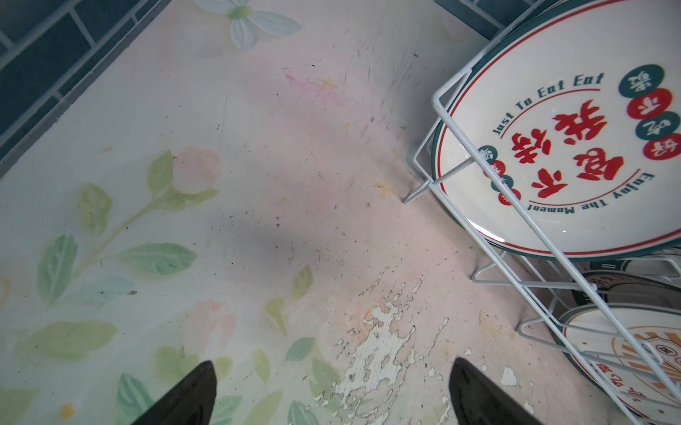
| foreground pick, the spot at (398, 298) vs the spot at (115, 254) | The spot at (115, 254) |
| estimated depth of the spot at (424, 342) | 24.0 cm |
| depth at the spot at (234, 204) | 22.5 cm |
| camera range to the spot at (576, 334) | 25.3 cm |
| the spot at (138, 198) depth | 20.6 cm |
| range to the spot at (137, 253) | 19.6 cm |
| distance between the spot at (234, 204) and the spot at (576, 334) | 37.5 cm |
